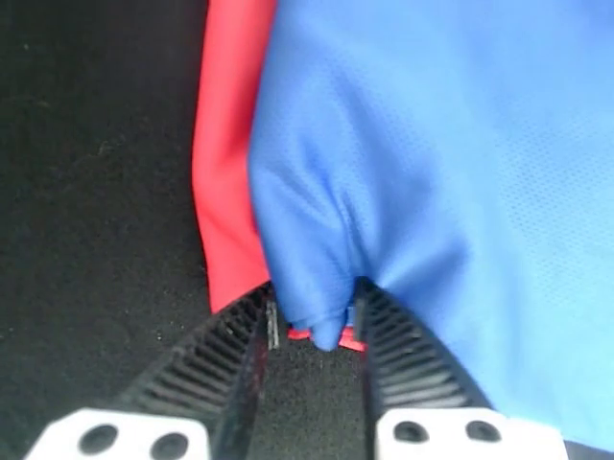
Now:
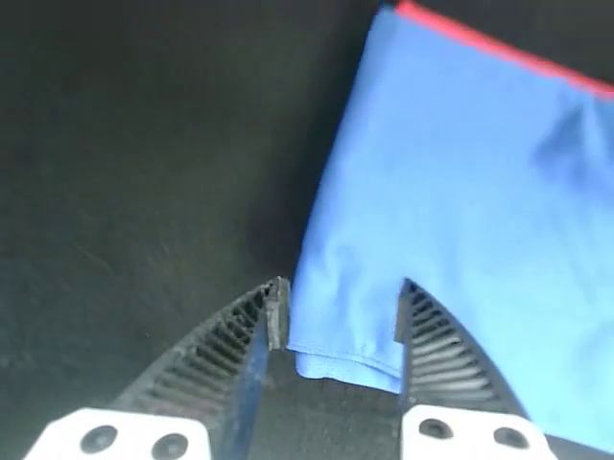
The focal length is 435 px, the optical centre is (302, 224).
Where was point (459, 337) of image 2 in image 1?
on the gripper
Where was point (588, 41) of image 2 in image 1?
out of view
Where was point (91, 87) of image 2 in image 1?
out of view
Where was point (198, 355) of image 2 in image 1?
on the gripper
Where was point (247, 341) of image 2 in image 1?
on the gripper
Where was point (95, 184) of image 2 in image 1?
out of view
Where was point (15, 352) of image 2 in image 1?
out of view
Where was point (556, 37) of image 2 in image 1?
out of view
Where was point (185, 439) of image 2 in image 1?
on the gripper
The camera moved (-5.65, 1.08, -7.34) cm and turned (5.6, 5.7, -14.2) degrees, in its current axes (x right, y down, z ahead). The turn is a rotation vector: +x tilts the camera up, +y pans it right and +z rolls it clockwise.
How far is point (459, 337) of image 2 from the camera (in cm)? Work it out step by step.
In image 1: it moves with the camera, so can't triangulate
Estimated depth ≈ 10.2 cm
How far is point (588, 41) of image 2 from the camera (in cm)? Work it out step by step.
In image 1: out of view, so can't triangulate
Estimated depth ≈ 22.3 cm
